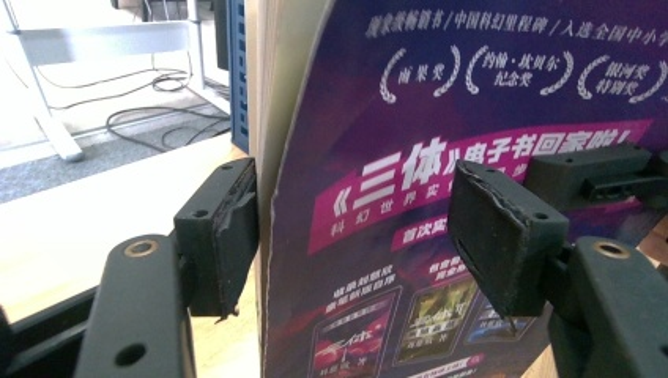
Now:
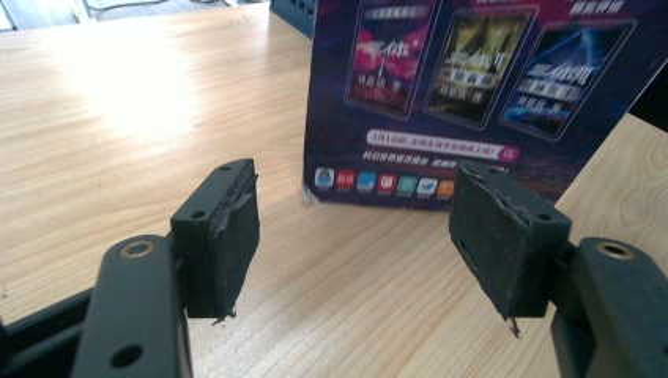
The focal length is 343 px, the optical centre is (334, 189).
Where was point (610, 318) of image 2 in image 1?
on the gripper
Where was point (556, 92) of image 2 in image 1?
hidden
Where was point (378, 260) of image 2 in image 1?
out of view
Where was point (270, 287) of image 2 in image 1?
out of view
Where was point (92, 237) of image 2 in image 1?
out of view
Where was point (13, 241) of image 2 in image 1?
out of view
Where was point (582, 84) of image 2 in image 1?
hidden
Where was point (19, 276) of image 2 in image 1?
out of view
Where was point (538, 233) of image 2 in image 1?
on the gripper
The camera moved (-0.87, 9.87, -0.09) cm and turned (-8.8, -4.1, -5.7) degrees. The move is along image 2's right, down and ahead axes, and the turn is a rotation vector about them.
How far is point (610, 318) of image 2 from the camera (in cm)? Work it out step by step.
In image 1: it moves with the camera, so can't triangulate
Depth by eye ≈ 5.3 cm
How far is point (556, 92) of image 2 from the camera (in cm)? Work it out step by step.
In image 1: hidden, so can't triangulate
Depth by eye ≈ 19.0 cm
